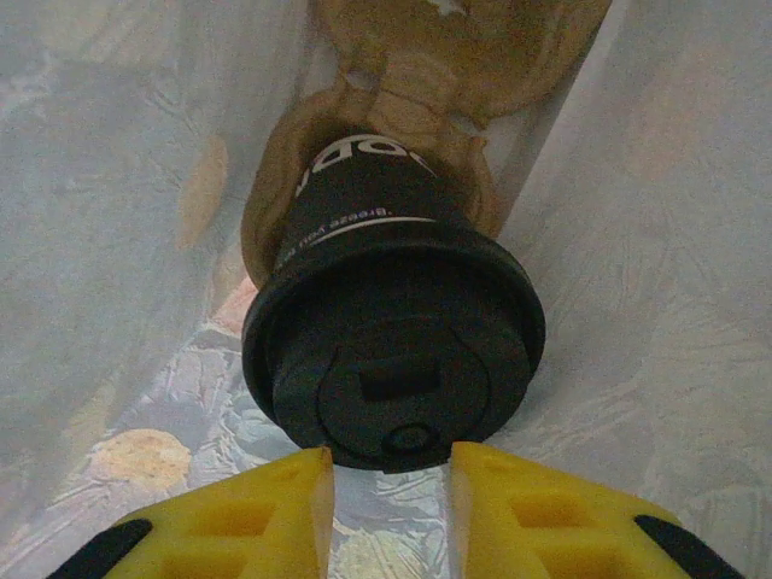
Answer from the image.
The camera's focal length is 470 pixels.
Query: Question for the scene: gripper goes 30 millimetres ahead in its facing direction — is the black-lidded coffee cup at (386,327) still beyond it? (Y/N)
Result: N
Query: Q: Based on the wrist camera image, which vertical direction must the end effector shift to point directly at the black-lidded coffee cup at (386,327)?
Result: up
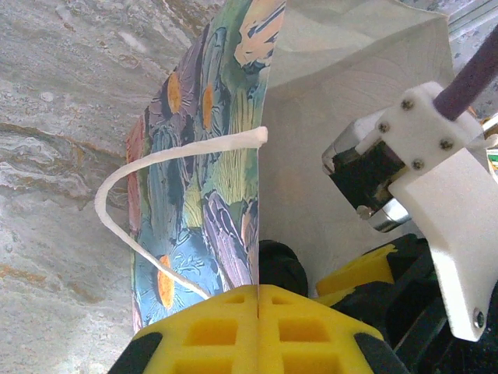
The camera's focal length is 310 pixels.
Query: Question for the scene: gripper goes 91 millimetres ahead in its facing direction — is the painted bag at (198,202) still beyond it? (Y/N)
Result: N
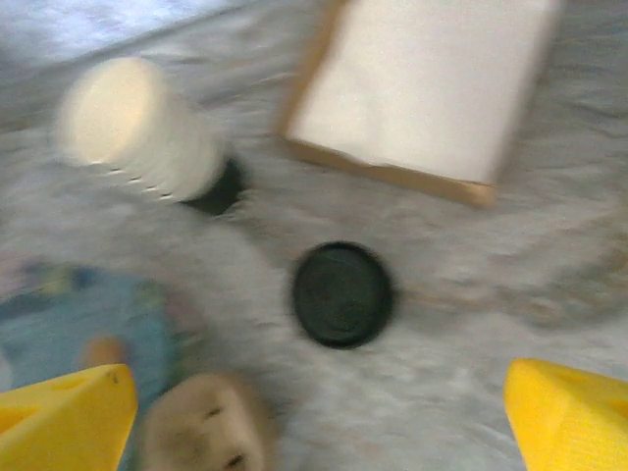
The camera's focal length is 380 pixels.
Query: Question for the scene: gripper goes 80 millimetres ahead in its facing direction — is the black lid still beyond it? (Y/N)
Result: Y
